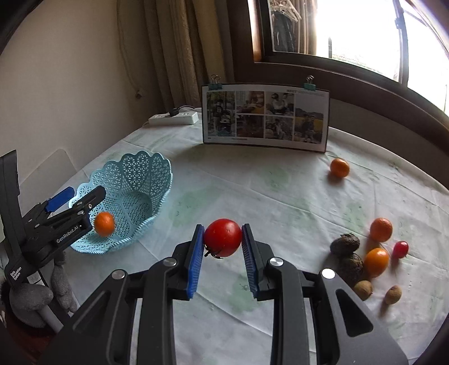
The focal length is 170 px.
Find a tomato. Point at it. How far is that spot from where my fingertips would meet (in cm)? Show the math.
Where the fingertips would meet: pixel (224, 232), depth ~ 12.9 cm
Tomato: pixel (223, 237), depth ~ 10.6 cm
Ahead = object depth - fingertip depth = 10.6 - 12.9 = -2.3 cm
Right of the fingertips ~ -0.1 cm
Down from the fingertips ~ -0.3 cm
Straight-line distance = sqrt(ahead**2 + right**2 + down**2) = sqrt((-2.3)**2 + (-0.1)**2 + (-0.3)**2) = 2.3 cm
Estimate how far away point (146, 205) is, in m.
0.27
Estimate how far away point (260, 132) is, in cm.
37.0
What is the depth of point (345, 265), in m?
0.15
